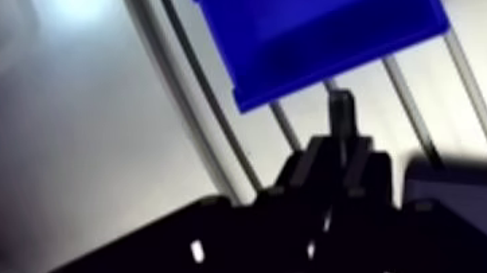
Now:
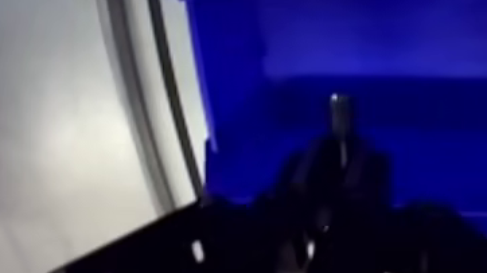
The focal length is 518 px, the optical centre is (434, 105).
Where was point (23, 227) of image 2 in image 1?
hidden
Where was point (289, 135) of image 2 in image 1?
[287, 73]
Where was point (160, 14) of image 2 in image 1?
[183, 32]
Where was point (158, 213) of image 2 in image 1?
[214, 183]
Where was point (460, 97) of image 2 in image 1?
[382, 4]
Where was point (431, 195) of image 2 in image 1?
[371, 45]
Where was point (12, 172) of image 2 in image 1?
[96, 211]
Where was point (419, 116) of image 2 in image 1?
[362, 27]
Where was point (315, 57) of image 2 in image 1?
[288, 16]
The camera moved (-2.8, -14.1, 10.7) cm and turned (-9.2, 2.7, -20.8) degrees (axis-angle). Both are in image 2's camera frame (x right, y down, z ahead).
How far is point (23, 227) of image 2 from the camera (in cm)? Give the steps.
Same point in image 1: hidden, so can't triangulate
Depth by eye: about 32.0 cm
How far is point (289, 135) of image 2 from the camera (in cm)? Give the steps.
Same point in image 1: (287, 73)
Lens distortion: too large to triangulate
Depth by eye: about 26.0 cm
